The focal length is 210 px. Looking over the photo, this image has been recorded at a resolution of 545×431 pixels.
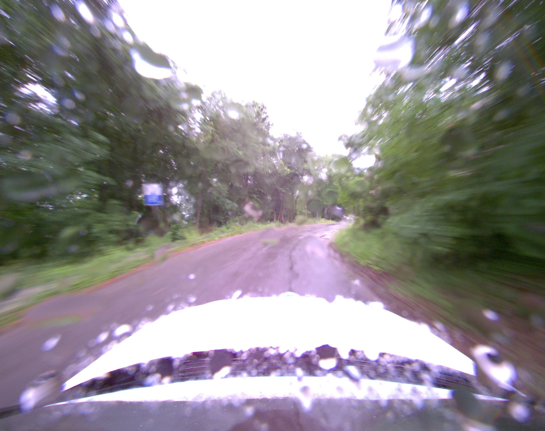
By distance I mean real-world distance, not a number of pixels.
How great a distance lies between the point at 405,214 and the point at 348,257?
3.22 m

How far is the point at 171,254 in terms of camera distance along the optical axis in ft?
28.3

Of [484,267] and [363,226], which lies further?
[363,226]

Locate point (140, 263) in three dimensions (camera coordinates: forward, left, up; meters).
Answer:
(6.91, 4.19, -1.49)

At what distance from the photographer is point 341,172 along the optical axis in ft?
35.0

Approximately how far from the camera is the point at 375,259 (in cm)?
612

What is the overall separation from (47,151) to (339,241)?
37.5 ft

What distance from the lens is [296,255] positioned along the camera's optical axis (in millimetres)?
8251

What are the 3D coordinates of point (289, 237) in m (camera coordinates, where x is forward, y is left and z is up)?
(15.60, -1.30, -1.57)

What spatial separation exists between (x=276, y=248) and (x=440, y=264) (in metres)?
6.85

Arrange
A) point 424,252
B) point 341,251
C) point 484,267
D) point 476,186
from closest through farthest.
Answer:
1. point 476,186
2. point 484,267
3. point 424,252
4. point 341,251

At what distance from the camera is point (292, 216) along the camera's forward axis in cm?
4729

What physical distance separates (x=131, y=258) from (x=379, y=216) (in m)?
9.50

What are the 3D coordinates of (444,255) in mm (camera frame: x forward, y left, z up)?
(4704, -3831, -868)

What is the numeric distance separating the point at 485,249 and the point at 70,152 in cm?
1163

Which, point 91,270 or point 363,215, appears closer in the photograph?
point 91,270

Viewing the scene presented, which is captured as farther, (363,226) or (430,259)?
(363,226)

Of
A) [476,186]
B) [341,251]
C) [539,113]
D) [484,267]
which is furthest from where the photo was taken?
[341,251]

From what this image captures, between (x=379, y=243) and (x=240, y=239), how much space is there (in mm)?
8916

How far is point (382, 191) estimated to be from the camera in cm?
911

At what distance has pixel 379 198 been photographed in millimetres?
9946

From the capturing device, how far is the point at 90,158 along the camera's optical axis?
858 centimetres

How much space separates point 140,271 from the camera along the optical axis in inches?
247
